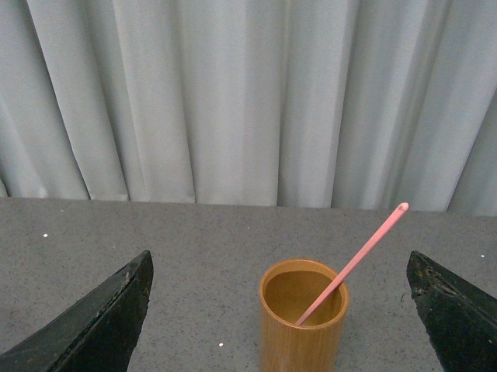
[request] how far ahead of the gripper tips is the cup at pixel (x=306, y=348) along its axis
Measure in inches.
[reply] 3.5 inches more.
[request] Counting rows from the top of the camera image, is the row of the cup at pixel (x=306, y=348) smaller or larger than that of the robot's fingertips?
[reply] The row number is larger for the cup at pixel (x=306, y=348).
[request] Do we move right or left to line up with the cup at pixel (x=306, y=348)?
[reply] Going by the photo, right.
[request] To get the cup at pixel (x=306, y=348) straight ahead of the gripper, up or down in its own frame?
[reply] Move down.
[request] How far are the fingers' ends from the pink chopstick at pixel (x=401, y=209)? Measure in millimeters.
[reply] Around 188 millimeters, I'd say.
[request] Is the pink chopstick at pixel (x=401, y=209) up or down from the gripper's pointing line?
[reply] It's down.
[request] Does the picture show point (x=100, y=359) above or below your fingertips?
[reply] Point (x=100, y=359) appears below the fingertips in the picture.
